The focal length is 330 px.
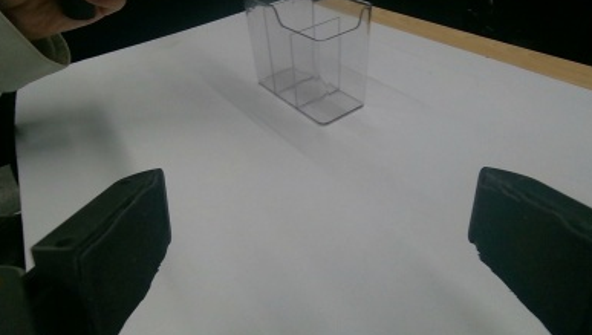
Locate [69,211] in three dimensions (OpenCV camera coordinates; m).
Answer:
(-0.186, 0.036, 0.267)

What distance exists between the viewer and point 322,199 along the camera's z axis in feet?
0.85

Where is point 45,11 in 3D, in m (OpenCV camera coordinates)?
(-0.218, -0.136, 0.279)

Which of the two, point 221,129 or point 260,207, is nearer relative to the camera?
point 260,207

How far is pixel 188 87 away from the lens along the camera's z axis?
0.41 metres

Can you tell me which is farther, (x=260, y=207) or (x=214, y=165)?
(x=214, y=165)

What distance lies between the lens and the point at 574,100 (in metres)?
0.33

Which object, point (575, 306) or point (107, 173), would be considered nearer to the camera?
point (575, 306)

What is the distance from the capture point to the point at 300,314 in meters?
0.20

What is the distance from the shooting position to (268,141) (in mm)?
317

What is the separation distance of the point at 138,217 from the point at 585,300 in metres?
0.09

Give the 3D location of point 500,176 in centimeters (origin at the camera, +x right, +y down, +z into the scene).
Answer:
(4.9, 0.2, 8.1)

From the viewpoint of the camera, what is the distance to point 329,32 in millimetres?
320

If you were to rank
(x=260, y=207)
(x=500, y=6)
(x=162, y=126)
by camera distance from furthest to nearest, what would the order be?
(x=500, y=6) > (x=162, y=126) > (x=260, y=207)

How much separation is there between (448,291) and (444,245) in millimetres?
32

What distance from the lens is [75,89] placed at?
422 mm

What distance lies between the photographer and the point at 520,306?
191 mm

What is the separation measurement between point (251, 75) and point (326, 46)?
163 mm

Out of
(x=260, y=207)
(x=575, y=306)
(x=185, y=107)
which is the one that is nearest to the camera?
(x=575, y=306)

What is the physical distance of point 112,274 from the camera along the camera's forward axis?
2.47 inches

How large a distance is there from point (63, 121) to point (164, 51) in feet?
0.62

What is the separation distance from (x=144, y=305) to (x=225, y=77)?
11.53 inches

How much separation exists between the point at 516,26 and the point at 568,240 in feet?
6.13
